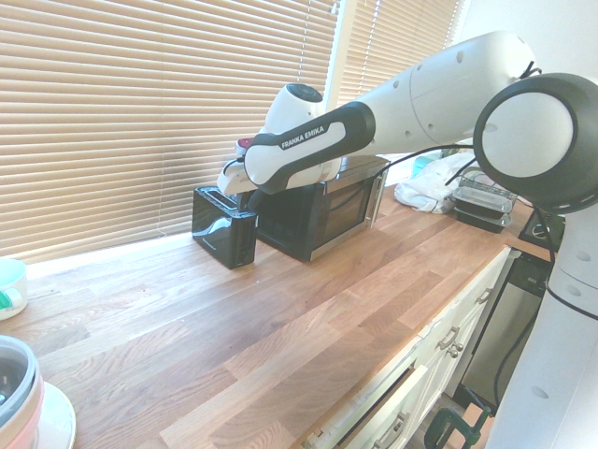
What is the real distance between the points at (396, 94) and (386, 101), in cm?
1.4
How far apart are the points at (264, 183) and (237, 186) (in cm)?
18.2
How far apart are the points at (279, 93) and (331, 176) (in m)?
0.171
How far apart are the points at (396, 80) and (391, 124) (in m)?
0.054
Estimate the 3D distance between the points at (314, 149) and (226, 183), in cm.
27.8
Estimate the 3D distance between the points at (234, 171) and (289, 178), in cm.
17.9
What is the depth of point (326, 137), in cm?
50.2
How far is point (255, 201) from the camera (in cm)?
88.5
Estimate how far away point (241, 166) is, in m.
0.732
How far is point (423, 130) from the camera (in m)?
0.448
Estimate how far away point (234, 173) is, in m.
0.725
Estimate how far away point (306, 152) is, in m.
0.529
